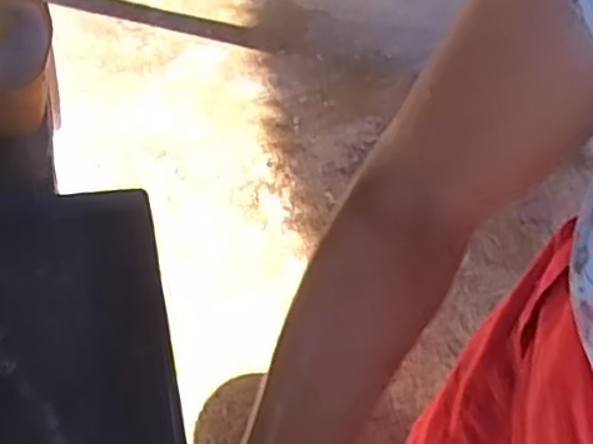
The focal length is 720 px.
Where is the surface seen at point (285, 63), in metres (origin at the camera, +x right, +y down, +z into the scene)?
(-0.034, -0.428, 1.928)

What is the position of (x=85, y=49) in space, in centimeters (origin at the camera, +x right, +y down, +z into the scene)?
(-57.3, -46.9, 185.0)

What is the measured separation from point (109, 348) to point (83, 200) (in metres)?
0.132

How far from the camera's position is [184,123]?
1.756 meters

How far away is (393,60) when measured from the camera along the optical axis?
6.589ft

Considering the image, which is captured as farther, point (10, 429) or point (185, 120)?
point (185, 120)

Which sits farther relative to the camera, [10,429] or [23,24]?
[23,24]

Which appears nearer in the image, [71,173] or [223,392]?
[223,392]

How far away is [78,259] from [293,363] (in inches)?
10.14

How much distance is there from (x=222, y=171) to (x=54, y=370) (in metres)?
1.176

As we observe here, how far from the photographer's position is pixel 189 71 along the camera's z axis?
1866 millimetres

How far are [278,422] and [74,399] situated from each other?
7.54 inches

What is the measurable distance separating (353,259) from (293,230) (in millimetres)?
1195

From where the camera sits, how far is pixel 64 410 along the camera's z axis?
19.79 inches

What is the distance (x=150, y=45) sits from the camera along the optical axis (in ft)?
6.254

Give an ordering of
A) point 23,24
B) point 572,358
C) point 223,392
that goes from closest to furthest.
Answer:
point 572,358 < point 23,24 < point 223,392

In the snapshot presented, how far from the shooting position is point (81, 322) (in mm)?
550

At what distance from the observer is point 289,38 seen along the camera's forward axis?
1994 millimetres

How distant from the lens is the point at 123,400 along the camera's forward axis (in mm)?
515

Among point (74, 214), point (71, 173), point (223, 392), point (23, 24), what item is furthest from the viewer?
point (71, 173)

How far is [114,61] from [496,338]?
1525mm

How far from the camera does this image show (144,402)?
51.8 cm

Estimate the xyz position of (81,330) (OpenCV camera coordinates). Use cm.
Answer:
(-16.7, 8.5, 54.6)
